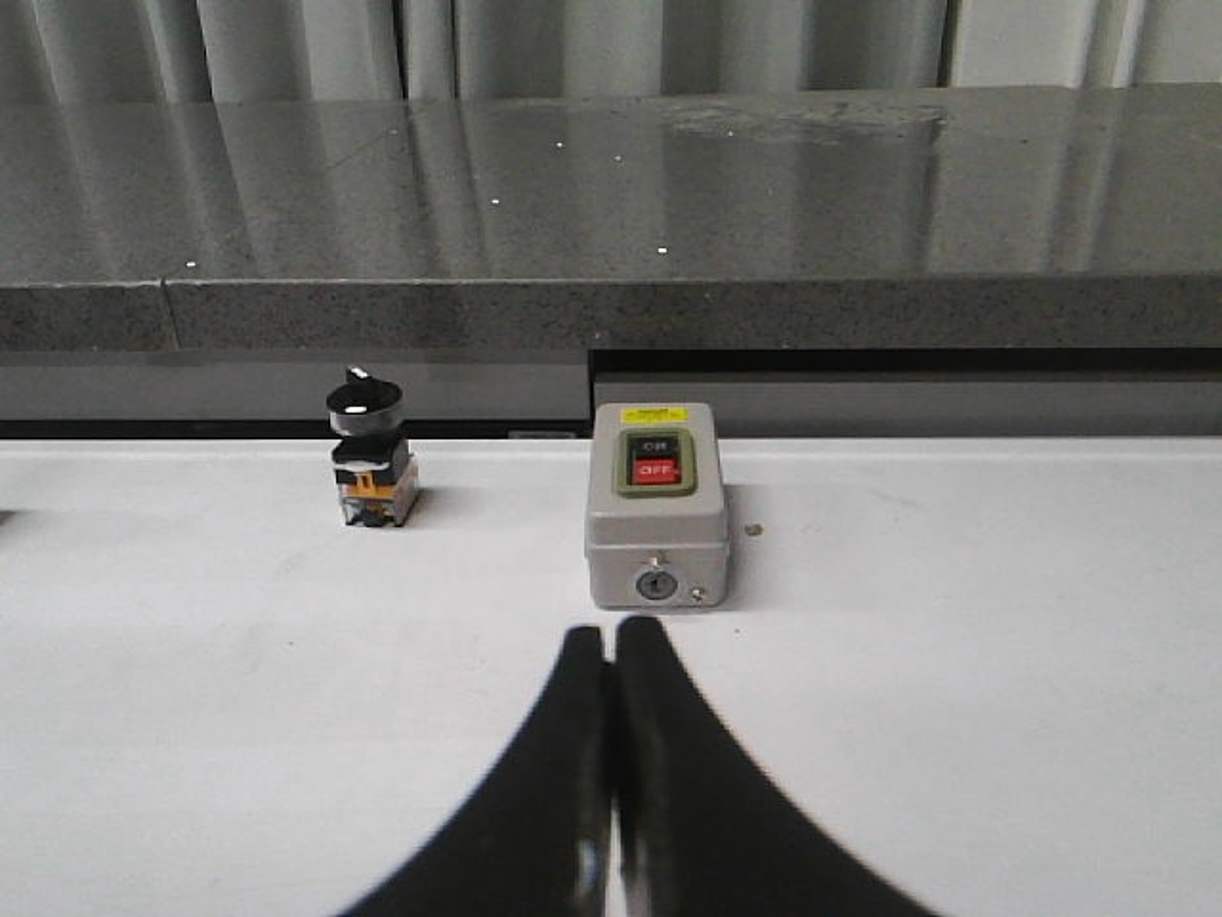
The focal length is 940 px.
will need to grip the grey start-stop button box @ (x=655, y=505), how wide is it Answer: 0.054 m
